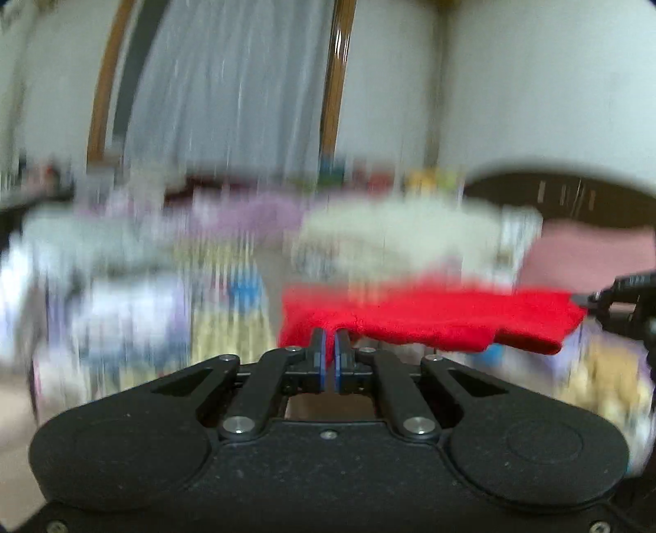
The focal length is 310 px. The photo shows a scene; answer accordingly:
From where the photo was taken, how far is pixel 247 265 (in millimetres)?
1005

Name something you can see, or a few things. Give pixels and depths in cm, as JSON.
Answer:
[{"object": "cream quilt", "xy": [394, 234], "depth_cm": 108.1}, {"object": "grey curtain", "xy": [242, 94], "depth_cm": 145.5}]

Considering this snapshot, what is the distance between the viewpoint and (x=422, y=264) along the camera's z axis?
3.240 feet

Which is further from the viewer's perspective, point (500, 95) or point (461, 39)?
point (461, 39)

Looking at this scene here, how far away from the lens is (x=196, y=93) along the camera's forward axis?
4.475 ft

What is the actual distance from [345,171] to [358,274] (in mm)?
965

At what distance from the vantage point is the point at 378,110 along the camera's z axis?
178.8cm

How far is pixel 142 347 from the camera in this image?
424 mm

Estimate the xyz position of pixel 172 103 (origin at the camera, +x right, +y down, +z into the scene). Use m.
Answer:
(-0.856, -0.869, 1.335)

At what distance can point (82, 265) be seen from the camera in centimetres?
42.7

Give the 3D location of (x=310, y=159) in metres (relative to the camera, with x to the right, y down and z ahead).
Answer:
(-0.113, -0.605, 1.694)

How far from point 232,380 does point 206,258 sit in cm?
100.2

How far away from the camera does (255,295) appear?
2.567ft

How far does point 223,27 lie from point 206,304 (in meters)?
1.59

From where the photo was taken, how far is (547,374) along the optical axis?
1.658ft

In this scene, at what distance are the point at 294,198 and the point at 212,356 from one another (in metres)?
1.27

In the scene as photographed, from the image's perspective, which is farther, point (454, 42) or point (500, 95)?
point (454, 42)

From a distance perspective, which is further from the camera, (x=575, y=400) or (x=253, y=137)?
(x=253, y=137)
